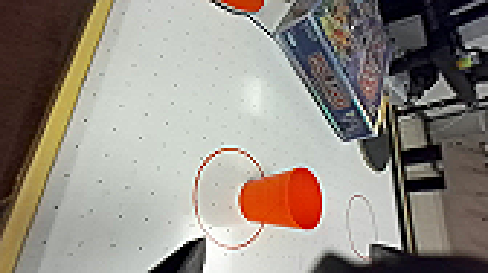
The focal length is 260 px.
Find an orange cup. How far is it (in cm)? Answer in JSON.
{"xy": [280, 198], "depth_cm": 28.3}
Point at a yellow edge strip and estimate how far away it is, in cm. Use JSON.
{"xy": [21, 213], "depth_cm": 18.4}
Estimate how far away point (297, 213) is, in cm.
33.3
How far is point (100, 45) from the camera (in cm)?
26.4
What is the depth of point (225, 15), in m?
0.401
